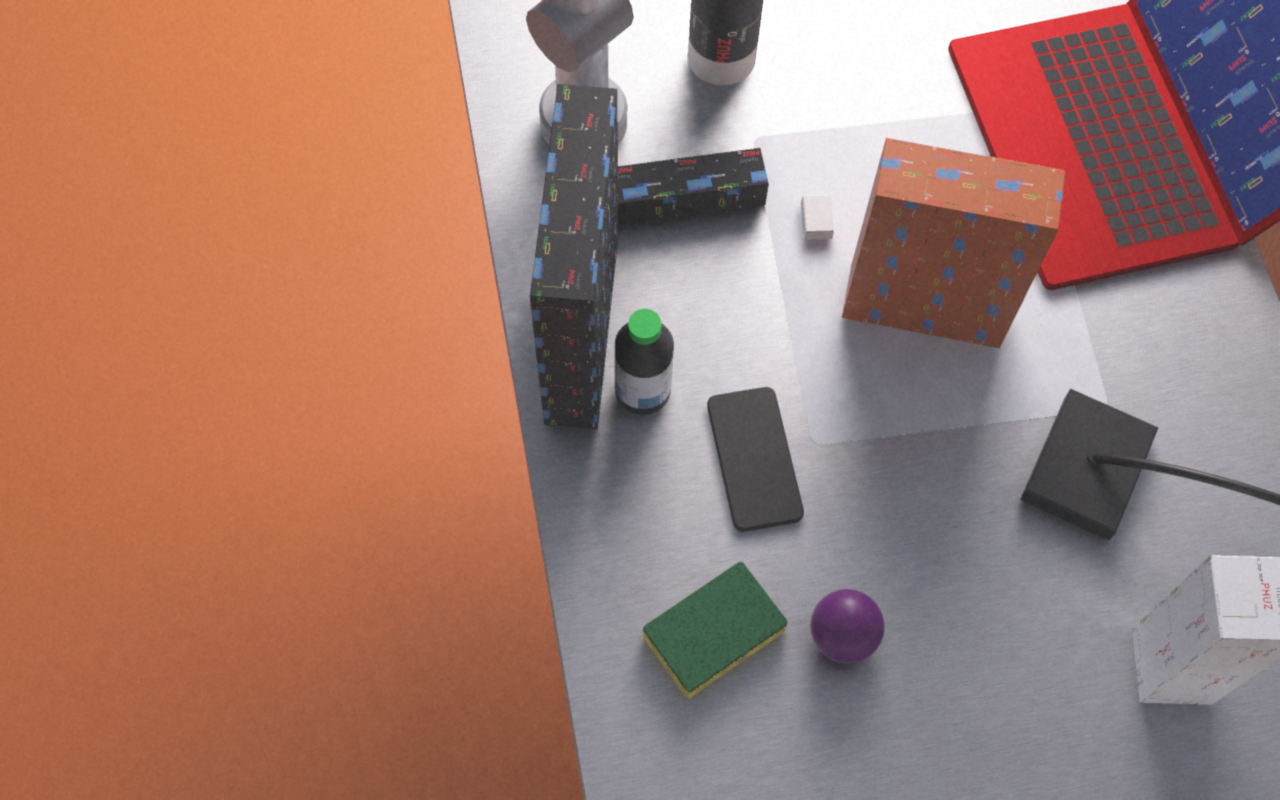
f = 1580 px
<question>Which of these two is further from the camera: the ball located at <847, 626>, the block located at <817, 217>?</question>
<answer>The block is the more distant one.</answer>
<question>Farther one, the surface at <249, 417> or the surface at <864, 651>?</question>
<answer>The surface at <249, 417> is the farther one.</answer>
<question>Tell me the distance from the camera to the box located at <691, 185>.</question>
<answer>I'd say 1.60 m.</answer>
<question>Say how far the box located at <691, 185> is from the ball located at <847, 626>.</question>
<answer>About 0.49 m apart.</answer>
